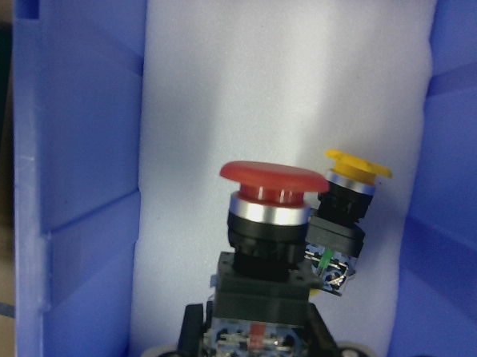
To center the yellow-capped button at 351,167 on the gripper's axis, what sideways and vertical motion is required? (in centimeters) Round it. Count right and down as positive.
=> +6, -7
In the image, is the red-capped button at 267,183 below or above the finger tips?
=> above
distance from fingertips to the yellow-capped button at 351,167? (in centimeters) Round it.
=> 10
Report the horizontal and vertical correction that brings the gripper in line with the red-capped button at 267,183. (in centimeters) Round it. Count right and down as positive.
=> +0, -6
